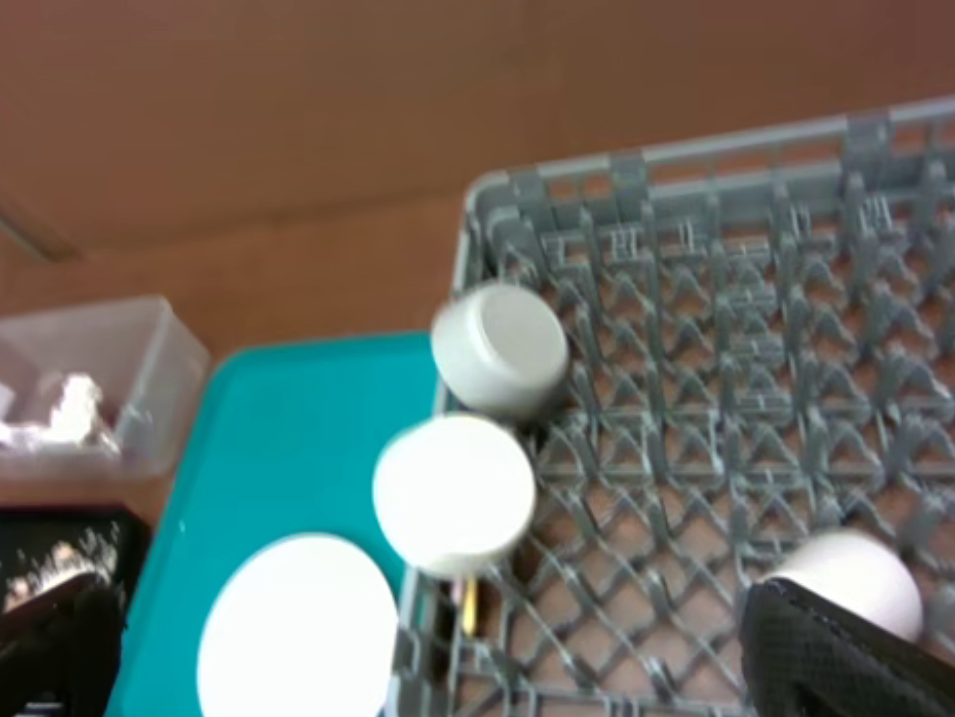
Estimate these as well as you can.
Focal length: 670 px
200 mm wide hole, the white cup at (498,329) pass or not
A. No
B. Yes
B.

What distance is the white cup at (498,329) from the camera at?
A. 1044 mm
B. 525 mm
B.

